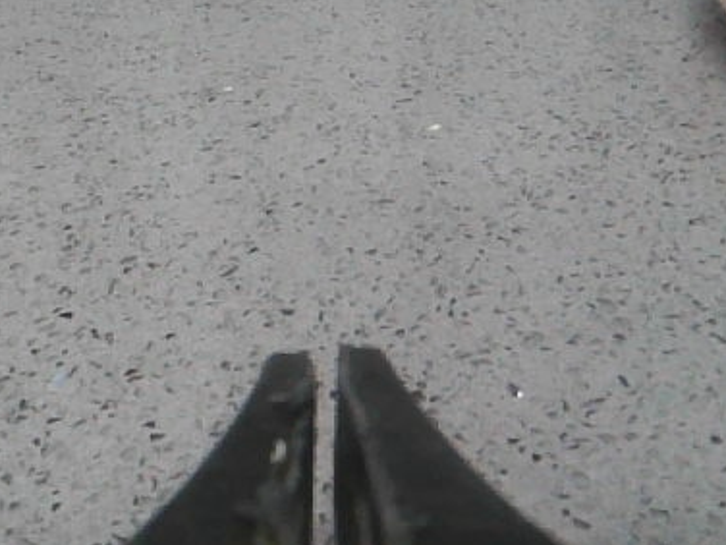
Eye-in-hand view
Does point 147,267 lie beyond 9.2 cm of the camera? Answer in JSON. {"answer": true}
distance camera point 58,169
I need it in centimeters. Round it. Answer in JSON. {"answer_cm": 25}
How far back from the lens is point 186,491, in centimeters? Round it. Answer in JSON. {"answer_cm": 8}
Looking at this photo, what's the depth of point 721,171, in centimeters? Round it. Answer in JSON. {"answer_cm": 24}
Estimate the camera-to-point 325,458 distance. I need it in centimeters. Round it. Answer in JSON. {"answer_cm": 11}
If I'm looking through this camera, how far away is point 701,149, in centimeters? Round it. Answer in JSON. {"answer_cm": 25}
